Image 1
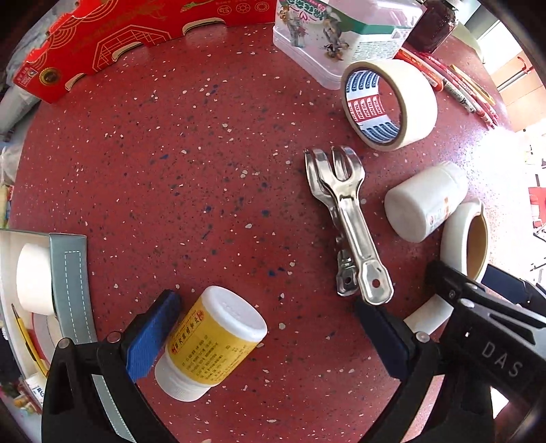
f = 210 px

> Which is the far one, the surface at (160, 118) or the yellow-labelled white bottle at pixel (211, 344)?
The surface at (160, 118)
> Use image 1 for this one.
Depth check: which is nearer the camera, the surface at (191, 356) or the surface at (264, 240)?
The surface at (191, 356)
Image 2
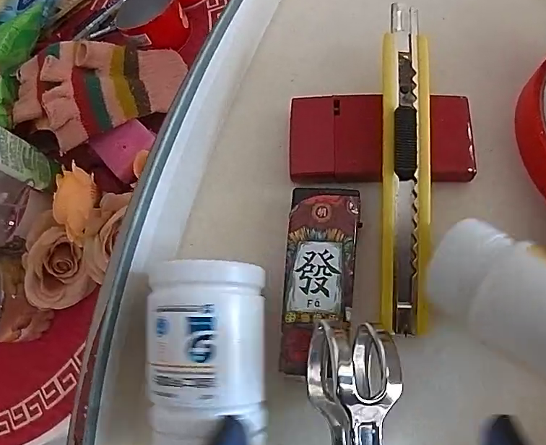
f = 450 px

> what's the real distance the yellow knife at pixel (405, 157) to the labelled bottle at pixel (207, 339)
Approximately 8.7cm
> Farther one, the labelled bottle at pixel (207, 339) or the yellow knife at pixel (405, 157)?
The yellow knife
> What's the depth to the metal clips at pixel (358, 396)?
Approximately 12.2cm
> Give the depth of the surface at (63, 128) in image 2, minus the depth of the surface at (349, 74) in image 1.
26.9cm
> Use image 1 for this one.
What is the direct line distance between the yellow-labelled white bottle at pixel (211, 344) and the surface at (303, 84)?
Approximately 14.6cm
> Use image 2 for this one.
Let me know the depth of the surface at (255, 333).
Approximately 12.8cm
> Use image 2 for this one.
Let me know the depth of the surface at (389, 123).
Approximately 15.0cm
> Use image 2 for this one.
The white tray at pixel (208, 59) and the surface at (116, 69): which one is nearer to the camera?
The white tray at pixel (208, 59)
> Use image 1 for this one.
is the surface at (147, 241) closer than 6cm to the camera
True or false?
False
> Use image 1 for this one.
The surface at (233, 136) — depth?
Approximately 10.4cm
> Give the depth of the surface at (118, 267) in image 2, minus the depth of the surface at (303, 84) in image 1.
3.5cm
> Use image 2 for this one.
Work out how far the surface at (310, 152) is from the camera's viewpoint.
Approximately 16.1cm
